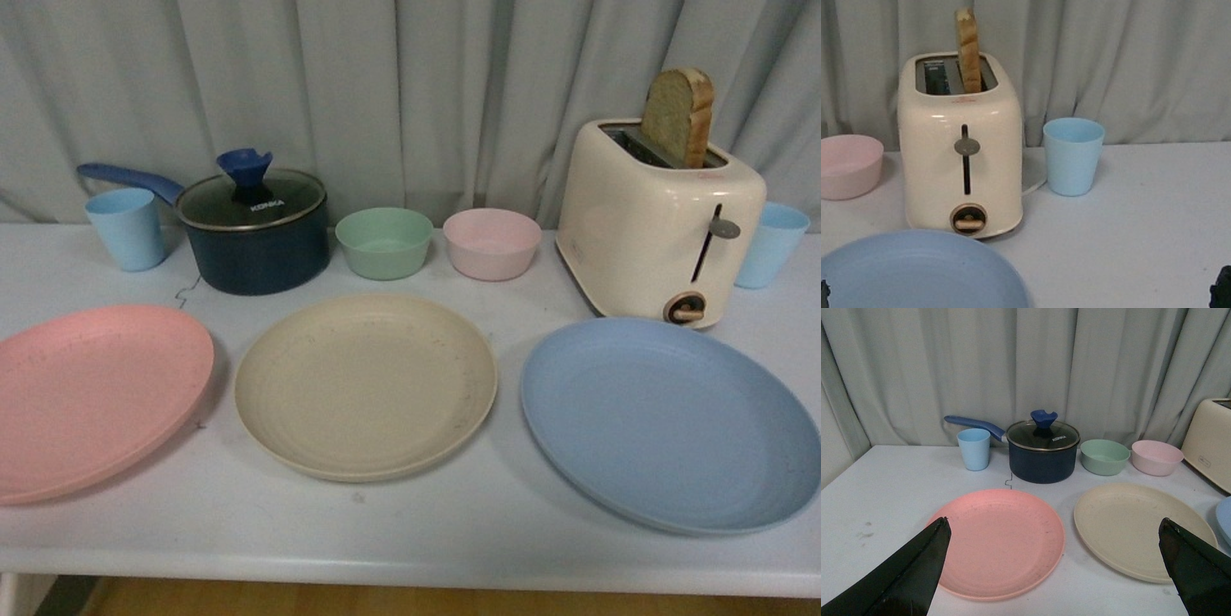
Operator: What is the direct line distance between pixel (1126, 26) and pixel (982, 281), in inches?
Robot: 15.5 in
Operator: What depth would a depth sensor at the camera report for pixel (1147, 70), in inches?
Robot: 27.0 in
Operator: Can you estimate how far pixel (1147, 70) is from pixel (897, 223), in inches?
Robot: 15.8 in
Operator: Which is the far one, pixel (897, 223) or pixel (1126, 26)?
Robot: pixel (1126, 26)
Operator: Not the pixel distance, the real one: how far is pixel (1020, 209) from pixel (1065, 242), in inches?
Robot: 2.5 in
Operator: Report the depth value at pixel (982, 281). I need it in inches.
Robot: 18.0 in
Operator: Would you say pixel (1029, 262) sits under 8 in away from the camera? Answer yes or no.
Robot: no
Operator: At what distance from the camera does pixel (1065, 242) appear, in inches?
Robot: 21.3 in
